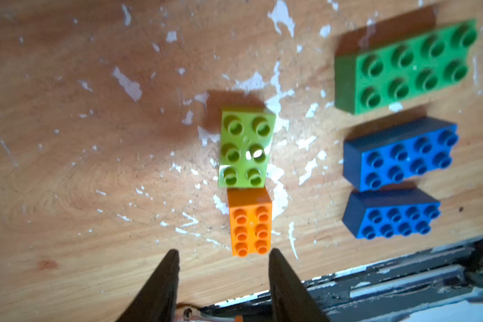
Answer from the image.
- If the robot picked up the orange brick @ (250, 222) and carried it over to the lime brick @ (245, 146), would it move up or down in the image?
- Up
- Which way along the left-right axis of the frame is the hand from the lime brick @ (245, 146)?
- Left
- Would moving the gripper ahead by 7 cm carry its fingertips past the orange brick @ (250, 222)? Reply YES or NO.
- YES
